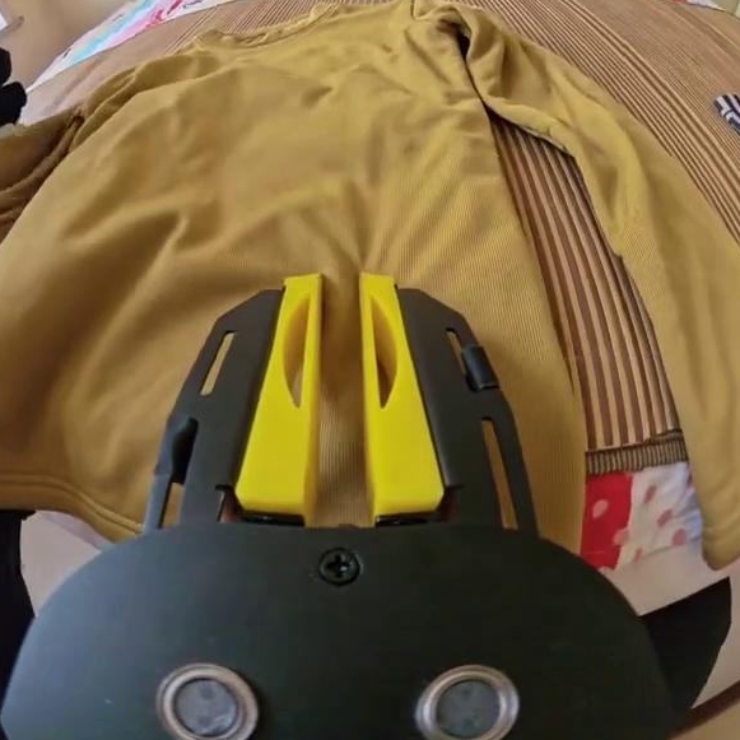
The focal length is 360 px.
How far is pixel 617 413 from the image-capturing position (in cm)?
14.6

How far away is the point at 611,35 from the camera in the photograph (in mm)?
270

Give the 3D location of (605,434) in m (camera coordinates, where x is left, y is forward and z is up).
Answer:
(-0.105, 0.143, -0.033)

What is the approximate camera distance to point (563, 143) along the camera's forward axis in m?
0.175

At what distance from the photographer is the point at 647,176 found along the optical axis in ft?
0.484

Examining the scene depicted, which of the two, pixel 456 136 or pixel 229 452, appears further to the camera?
pixel 456 136

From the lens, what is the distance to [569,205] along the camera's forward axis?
181 millimetres

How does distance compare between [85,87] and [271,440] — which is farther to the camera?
[85,87]

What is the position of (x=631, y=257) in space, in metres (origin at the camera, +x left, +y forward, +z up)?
(-0.139, 0.154, 0.050)

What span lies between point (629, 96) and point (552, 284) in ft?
0.870

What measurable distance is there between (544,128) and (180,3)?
1131 millimetres

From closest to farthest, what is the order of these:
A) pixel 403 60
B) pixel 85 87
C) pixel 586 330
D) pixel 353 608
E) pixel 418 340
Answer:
pixel 353 608 → pixel 418 340 → pixel 586 330 → pixel 403 60 → pixel 85 87

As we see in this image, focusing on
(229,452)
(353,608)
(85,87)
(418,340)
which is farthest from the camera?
(85,87)

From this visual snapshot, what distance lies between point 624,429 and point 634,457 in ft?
0.046

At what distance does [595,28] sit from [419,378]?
56.6 centimetres

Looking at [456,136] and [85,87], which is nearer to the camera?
[456,136]

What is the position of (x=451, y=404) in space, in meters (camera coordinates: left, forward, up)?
(-0.019, 0.083, -0.008)

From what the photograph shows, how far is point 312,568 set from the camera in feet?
0.167

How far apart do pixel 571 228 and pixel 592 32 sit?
400 millimetres

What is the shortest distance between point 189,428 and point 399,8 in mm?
485

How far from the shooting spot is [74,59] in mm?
547

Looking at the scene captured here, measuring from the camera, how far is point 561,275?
168mm

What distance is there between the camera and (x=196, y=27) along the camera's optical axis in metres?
0.415
